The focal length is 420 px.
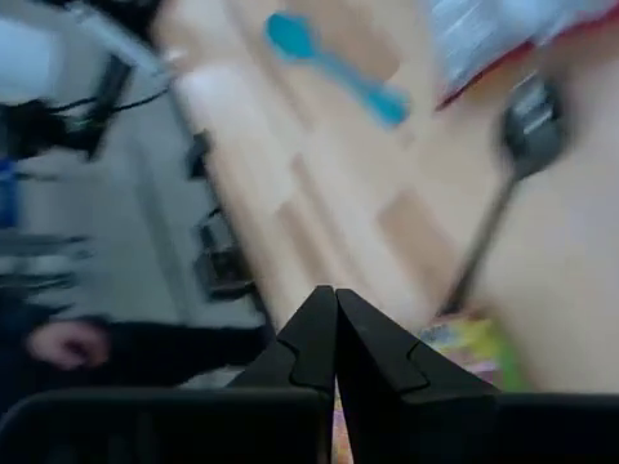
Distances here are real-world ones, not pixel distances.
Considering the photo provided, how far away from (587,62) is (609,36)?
1.4 cm

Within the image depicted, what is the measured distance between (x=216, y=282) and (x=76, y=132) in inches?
20.04

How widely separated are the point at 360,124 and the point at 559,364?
209mm

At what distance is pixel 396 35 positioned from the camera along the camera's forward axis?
309 mm

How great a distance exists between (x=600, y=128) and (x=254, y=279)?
11.84 inches

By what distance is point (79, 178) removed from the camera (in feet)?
11.447

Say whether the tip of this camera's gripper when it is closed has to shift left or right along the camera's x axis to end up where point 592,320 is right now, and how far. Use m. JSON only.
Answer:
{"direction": "right", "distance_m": 0.139}

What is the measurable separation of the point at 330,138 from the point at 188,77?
0.878 feet

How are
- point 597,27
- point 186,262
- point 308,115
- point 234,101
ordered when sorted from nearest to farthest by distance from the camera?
point 597,27
point 308,115
point 234,101
point 186,262

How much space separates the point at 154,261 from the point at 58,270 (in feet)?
4.323

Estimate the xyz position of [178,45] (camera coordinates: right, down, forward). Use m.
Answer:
(-0.172, -0.245, 0.546)

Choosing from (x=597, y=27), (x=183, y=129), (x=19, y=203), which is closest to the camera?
(x=597, y=27)

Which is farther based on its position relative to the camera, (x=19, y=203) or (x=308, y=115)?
(x=19, y=203)

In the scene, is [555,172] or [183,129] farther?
[183,129]

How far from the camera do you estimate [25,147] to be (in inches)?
26.19

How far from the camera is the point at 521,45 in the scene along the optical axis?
0.748 ft

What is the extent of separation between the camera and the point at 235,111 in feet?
1.476

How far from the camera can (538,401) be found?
1.39 inches

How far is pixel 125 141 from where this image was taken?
2.841 meters

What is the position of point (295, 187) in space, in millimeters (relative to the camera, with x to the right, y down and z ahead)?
(-13, -40, 379)

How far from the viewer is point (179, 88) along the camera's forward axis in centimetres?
53.9

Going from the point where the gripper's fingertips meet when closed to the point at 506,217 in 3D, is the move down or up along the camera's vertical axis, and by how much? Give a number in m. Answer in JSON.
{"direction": "up", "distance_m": 0.028}

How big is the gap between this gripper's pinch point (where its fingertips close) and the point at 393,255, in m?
0.203

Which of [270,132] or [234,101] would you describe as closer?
[270,132]

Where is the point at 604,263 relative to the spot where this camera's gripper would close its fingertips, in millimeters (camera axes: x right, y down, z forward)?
(143, -3, 107)

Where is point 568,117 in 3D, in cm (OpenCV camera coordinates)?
(14.0, -6.2, 23.0)

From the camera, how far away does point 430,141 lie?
11.31 inches
